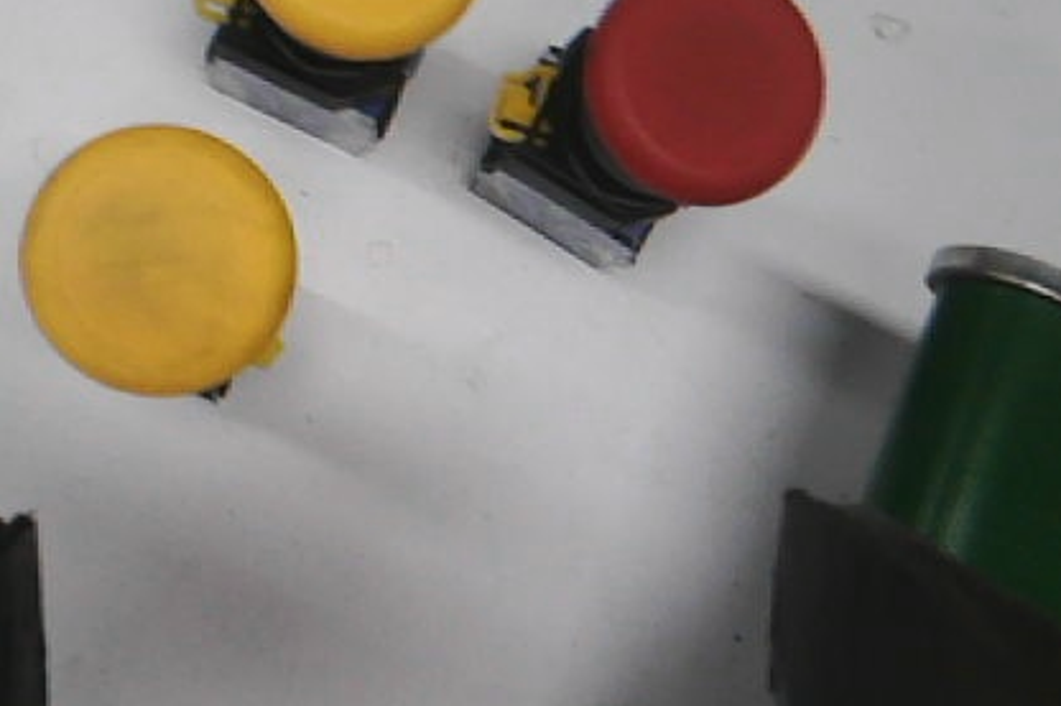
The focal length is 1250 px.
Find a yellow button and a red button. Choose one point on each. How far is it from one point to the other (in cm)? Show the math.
Yellow button: pixel (159, 253), depth ≈ 17.4 cm
Red button: pixel (702, 54), depth ≈ 19.1 cm
Gap across the image ≈ 8.5 cm
Depth gap = 19.1 − 17.4 = 1.7 cm
Distance = √(gap across the image² + depth gap²) = √(8.5² + 1.7²) = 8.7 cm
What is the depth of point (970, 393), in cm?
20.2
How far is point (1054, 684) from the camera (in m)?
0.079
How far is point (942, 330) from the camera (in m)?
0.209
